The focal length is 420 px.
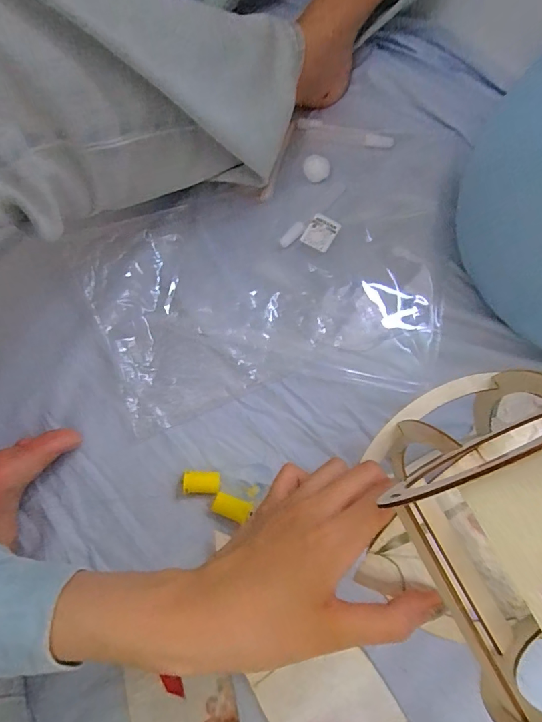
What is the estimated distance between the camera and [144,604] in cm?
22.2

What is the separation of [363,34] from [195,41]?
251 millimetres

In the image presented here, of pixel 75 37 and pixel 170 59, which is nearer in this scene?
pixel 75 37

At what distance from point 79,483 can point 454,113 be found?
559 millimetres

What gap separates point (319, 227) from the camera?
436 millimetres

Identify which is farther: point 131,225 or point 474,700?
point 131,225

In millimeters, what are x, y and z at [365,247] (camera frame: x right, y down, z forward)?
(98, -118, 437)

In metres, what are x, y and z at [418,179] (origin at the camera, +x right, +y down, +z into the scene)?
(0.161, -0.198, 0.459)

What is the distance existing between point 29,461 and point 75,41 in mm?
295

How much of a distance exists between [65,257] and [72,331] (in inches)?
3.15

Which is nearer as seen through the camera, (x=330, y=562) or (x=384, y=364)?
(x=330, y=562)

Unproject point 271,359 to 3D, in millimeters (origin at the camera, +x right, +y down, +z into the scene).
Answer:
(0, -1, 405)

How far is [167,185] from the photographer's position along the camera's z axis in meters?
0.406

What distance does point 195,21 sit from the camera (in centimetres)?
33.3

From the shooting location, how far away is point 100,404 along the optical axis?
390 mm

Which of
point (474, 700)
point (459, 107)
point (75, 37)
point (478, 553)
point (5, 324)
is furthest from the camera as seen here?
point (459, 107)

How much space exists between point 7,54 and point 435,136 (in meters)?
0.425

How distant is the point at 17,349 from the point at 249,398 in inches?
9.03

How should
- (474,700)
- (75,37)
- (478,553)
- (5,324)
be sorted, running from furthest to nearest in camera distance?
1. (5,324)
2. (474,700)
3. (75,37)
4. (478,553)

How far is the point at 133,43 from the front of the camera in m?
0.296

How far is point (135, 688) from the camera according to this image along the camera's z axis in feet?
1.068

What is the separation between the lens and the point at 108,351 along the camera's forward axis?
39.8 cm

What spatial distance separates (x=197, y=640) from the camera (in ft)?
0.695
